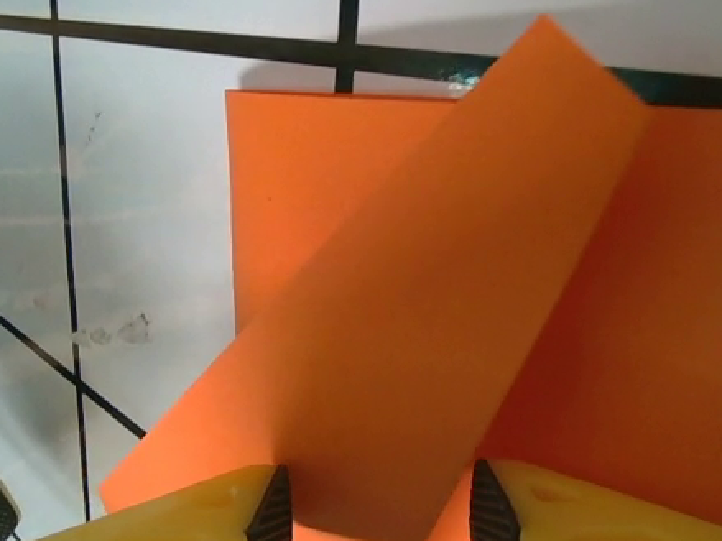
Q1. depth of the spot at pixel 589,309
Measure in centimetres.
A1. About 8 cm.

Q2. depth of the spot at pixel 574,278
Measure in centimetres.
A2. About 8 cm.

Q3. depth of the spot at pixel 60,425
Measure in centimetres.
A3. About 21 cm.

Q4. depth of the spot at pixel 684,4
Measure in centimetres.
A4. About 7 cm.

Q5. depth of the spot at pixel 89,356
Measure in centimetres.
A5. About 18 cm.

Q6. depth of the spot at pixel 369,324
Measure in centimetres.
A6. About 9 cm.

Q7. Work out how far the spot at pixel 395,51 is from the camera's viewpoint. Measure in centimetres.
A7. About 9 cm.

Q8. Distance from the spot at pixel 589,309 to the spot at pixel 89,356, in centimetres?
A8. About 15 cm.

